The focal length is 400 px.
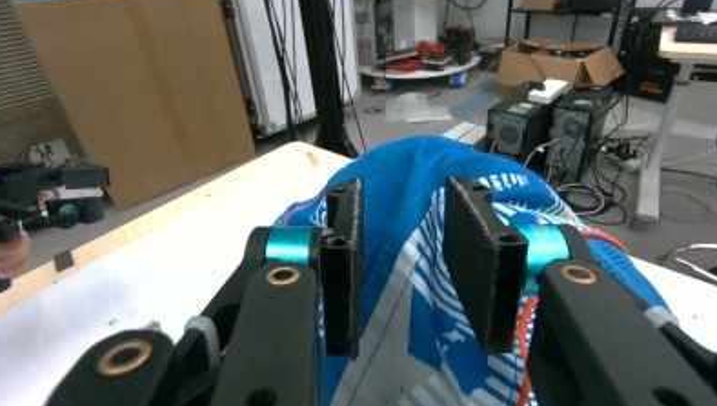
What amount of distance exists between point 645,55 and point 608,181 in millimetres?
1185

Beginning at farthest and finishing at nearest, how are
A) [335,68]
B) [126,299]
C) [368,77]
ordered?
1. [368,77]
2. [335,68]
3. [126,299]

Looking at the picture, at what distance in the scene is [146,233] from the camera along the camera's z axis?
59.6 centimetres

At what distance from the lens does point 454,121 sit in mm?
2382

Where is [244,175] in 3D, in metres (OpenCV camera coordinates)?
(-0.209, -0.051, 0.732)

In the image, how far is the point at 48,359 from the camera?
40.8 centimetres

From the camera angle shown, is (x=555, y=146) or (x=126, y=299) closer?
(x=126, y=299)

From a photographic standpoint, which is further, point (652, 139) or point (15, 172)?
point (652, 139)

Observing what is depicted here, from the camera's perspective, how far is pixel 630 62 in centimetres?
233.4

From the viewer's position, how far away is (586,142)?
157.7cm

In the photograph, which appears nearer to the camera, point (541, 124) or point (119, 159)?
point (541, 124)

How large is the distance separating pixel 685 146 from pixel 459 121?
1115 millimetres

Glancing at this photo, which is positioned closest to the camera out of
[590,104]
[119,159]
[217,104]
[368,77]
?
[590,104]

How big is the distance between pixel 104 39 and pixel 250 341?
189.7 centimetres

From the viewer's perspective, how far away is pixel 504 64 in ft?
8.218

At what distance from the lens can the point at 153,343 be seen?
5.1 centimetres

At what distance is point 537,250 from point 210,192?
0.675 meters

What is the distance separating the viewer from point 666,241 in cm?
135.4

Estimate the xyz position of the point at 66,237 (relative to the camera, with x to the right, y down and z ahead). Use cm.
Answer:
(-123.0, 14.5, 167.4)

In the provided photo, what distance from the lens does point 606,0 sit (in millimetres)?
2370

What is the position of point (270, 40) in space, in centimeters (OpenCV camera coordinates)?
(-42.7, -78.5, 190.4)

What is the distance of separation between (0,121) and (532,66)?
2.839 m

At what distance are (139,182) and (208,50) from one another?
27.16 inches
